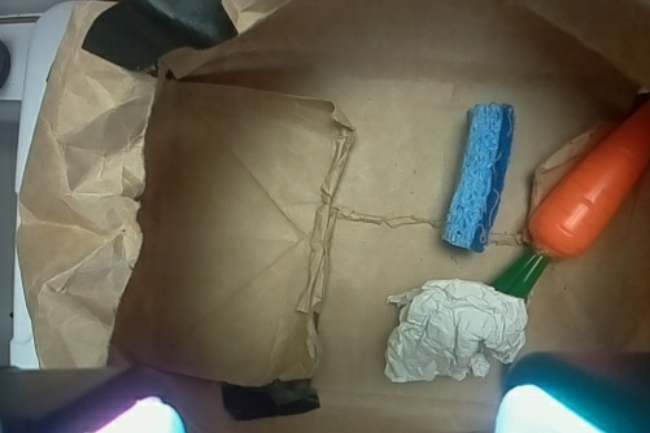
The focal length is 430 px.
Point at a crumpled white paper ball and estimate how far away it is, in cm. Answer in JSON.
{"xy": [457, 331], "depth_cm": 18.0}
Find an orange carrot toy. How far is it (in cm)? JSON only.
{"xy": [598, 180], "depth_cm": 18.7}
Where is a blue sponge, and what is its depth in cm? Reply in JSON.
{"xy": [478, 175], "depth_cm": 19.1}
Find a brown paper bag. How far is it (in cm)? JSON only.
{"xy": [83, 188], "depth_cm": 11.8}
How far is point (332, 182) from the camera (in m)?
0.212
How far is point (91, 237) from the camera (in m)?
0.121
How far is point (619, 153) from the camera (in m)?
0.186
